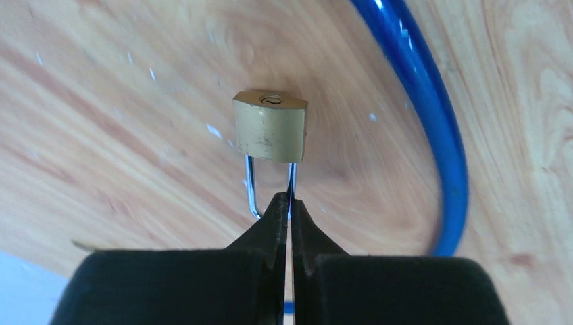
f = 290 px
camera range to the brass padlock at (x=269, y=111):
4.4 inches
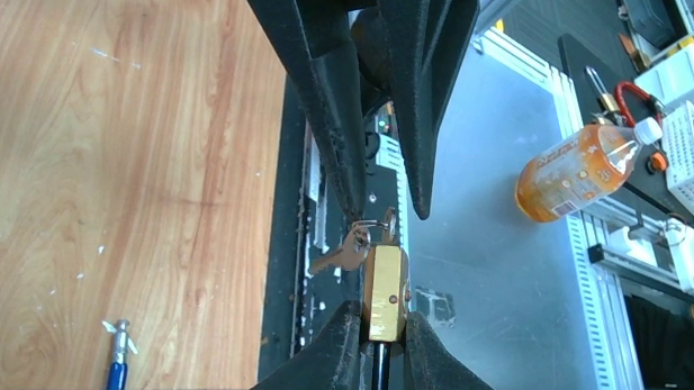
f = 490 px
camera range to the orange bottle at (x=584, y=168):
25.2 inches
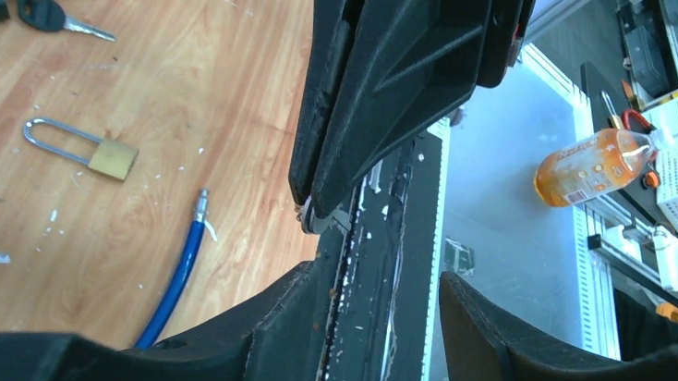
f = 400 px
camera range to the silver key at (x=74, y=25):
13.2 inches
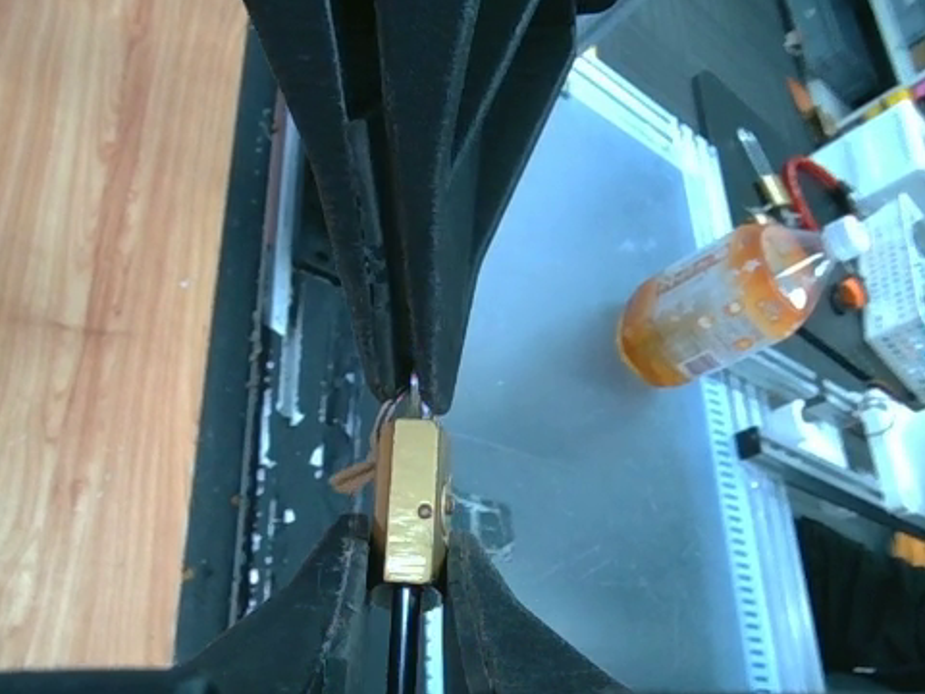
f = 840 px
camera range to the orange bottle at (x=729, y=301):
25.6 inches
